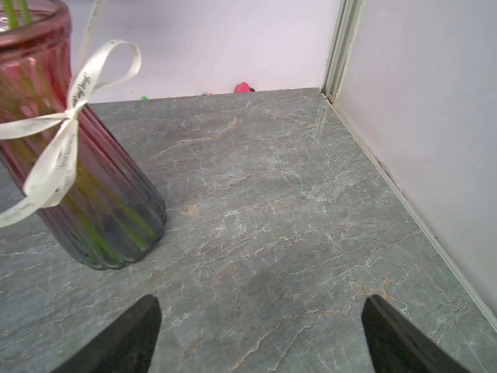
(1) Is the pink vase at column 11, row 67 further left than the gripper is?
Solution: Yes
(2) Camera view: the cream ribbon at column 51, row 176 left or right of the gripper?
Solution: Left
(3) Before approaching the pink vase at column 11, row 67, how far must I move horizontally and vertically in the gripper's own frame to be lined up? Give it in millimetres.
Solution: Left 126mm; up 90mm
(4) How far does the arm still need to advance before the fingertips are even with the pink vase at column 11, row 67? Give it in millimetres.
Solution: 57mm
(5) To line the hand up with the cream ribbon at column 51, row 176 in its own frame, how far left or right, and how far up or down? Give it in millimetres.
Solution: Left 137mm; up 30mm
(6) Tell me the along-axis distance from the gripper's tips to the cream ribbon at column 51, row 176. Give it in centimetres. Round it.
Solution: 6cm
